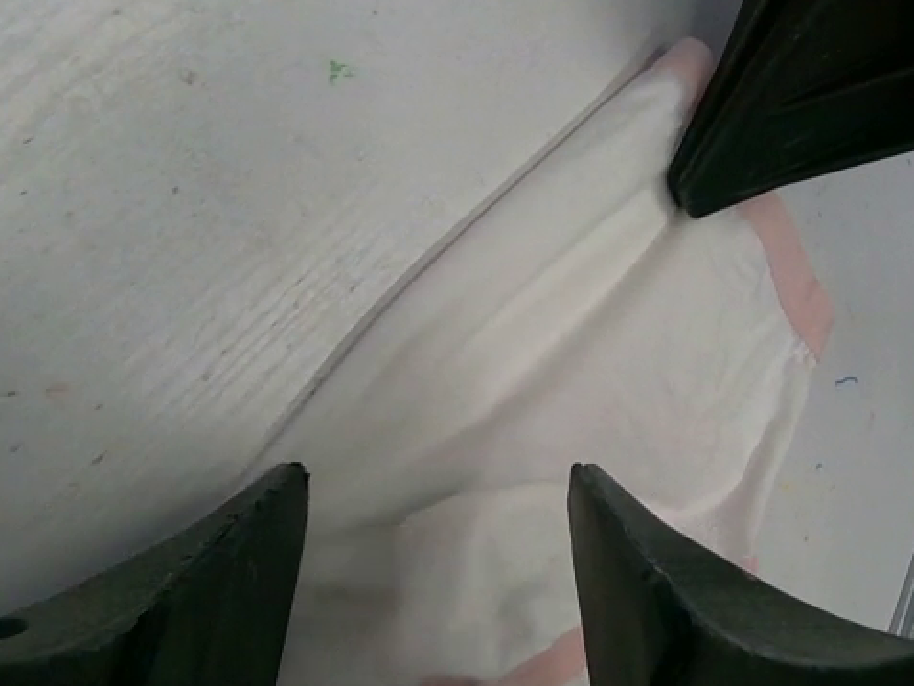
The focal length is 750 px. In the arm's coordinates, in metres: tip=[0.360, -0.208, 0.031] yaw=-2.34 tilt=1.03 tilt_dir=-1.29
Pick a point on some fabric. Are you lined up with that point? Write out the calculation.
Fabric: at (631, 338)
Spot straight below the gripper: (378, 459)
Offset right in the picture ≈ 0.090 m
Offset up in the picture ≈ 0.028 m
Picture right, in the arm's axes = (cos(yaw), sin(yaw)) = (cos(-2.34), sin(-2.34)) = (-0.696, -0.718)
Picture up, in the arm's axes = (-sin(yaw), cos(yaw)) = (0.718, -0.696)
Move = offset right * picture right + offset up * picture up = 0.090 * (-0.696, -0.718) + 0.028 * (0.718, -0.696) = (-0.043, -0.084) m
Goal = tip + move = (0.360, -0.208) + (-0.043, -0.084) = (0.317, -0.292) m
Length of the move = sqrt((-0.043)^2 + (-0.084)^2) = 0.094 m
Lined up (within 0.02 m)? 0.094 >= 0.02, so no
